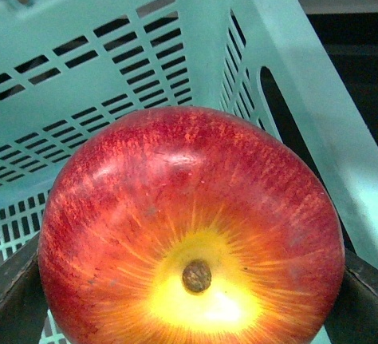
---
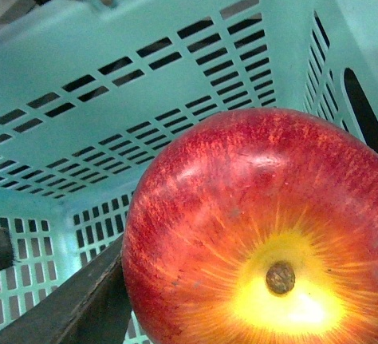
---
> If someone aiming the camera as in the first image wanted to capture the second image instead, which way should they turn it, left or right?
left
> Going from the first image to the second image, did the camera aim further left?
yes
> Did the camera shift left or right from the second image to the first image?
right
